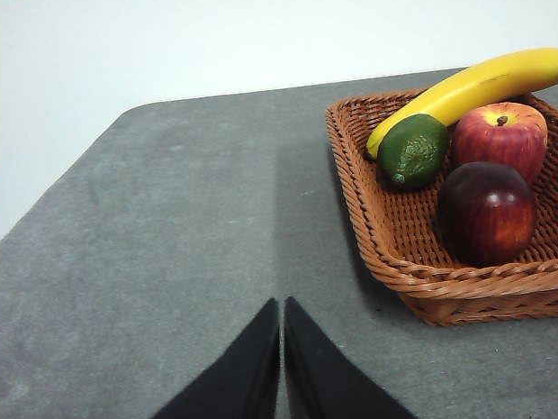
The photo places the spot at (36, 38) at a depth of 26 inches.
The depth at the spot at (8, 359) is 11 inches.
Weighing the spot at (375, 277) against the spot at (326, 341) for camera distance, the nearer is the spot at (326, 341).
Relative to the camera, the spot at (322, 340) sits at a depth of 4 inches.
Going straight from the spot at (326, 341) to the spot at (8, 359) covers 11 inches.
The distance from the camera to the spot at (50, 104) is 28 inches.
